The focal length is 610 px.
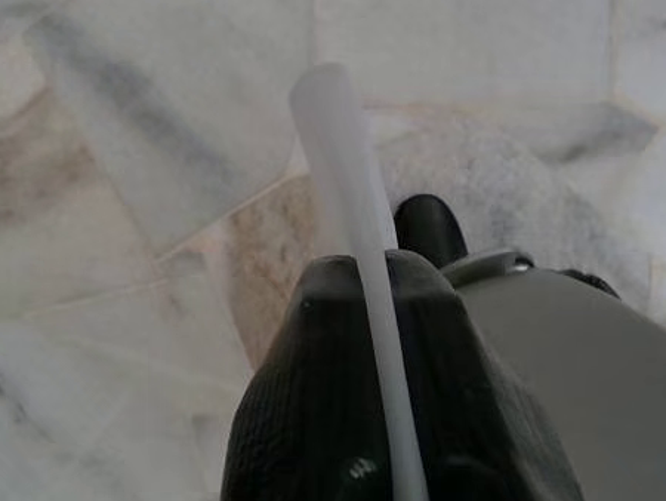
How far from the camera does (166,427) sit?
67.7 centimetres

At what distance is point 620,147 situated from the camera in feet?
2.052

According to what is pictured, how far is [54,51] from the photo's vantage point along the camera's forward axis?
0.665m

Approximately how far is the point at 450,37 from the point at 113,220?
42.1cm

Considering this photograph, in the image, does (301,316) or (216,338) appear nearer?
(301,316)

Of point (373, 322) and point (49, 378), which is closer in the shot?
point (373, 322)

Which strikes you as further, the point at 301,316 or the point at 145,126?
the point at 145,126

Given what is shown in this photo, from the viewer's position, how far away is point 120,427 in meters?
0.683

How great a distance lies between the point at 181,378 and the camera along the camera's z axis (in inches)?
26.39

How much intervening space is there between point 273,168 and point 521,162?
0.264 metres

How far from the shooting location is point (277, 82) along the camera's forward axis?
642mm

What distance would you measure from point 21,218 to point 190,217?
20.3cm

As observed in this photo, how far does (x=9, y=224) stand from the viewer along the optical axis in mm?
680

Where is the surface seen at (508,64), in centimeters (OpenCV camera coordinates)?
(18.4, -19.6, 62.7)

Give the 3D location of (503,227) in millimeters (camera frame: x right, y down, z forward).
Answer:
(179, -25, 633)

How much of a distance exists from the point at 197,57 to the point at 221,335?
0.309 metres

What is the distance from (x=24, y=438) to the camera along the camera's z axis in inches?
27.41
